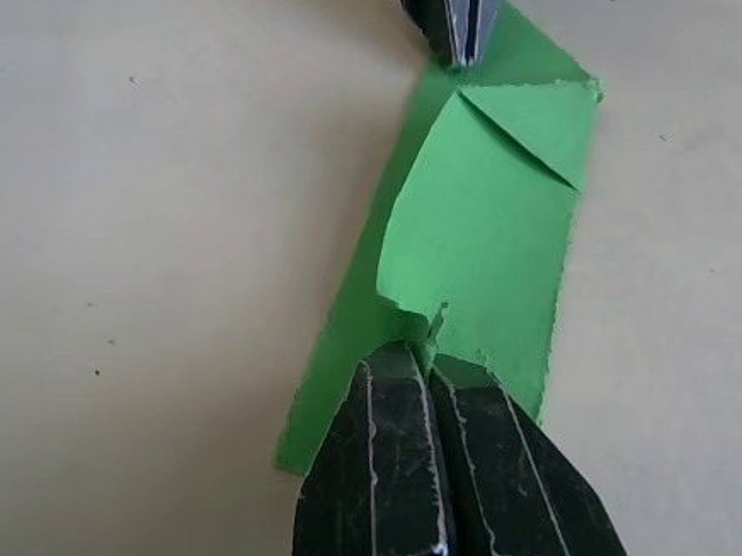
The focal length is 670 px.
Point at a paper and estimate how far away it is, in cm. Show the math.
Pixel: (463, 242)
Edges: (366, 224), (555, 298)
Apparent size = √((555 - 366)² + (298 - 224)²) = 203 px
Physical size ≈ 3.9 cm
Distance = focal length × physical size / apparent size = 670 × 3.9 / 203 = 12.9 cm
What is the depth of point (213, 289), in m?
0.118
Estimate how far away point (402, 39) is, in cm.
16.8
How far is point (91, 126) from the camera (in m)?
0.136
